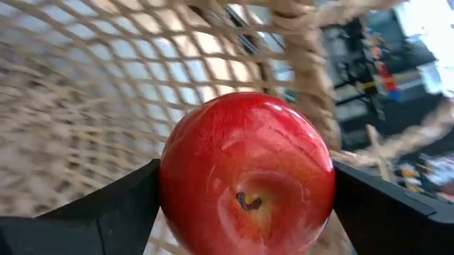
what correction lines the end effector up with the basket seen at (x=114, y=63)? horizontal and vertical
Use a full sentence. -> The sideways and vertical offset from the gripper's axis to the basket is 12.6 centimeters to the left and 3.6 centimeters up.
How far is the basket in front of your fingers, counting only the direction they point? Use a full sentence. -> Counting only the direction the gripper points, the basket is ahead of the jaw tips by 14.9 centimeters.
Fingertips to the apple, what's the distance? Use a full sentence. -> The distance from the fingertips to the apple is 2.7 centimeters.
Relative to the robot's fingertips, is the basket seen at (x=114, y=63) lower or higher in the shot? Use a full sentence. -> In the shot, the basket seen at (x=114, y=63) appears higher than the robot's fingertips.
